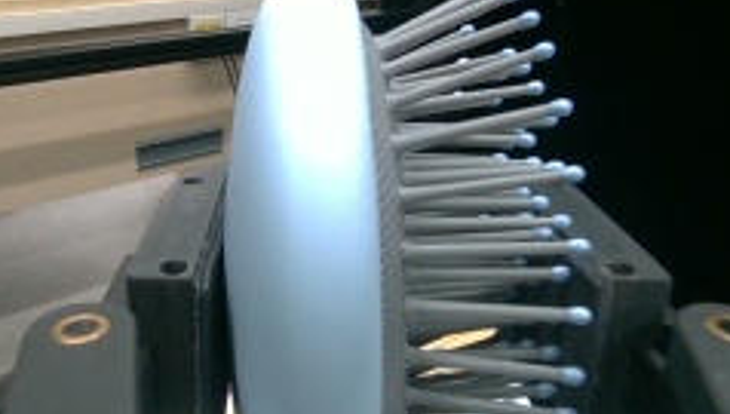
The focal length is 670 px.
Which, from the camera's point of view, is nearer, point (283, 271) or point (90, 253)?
point (283, 271)

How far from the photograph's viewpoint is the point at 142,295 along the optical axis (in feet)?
0.252

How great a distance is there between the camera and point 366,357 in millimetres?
73

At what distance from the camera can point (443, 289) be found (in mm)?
94

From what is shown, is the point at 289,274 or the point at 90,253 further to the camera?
the point at 90,253

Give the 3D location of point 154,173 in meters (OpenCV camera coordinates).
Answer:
(-0.474, -0.076, 1.455)

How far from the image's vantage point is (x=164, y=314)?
7.7 centimetres

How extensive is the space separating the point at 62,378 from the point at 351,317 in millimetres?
30

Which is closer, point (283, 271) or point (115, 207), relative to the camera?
point (283, 271)

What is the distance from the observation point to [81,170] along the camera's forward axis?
1.338 meters

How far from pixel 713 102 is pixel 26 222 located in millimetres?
1726

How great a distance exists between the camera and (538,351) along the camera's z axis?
88 millimetres

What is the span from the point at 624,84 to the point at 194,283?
4.571 ft

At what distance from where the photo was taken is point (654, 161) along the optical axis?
1.339 meters

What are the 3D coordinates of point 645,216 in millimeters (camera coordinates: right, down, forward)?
(553, 16, 1388)

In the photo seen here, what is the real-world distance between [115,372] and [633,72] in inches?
54.95

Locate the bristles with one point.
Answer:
[473, 237]

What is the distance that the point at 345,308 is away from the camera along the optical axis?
2.82 inches
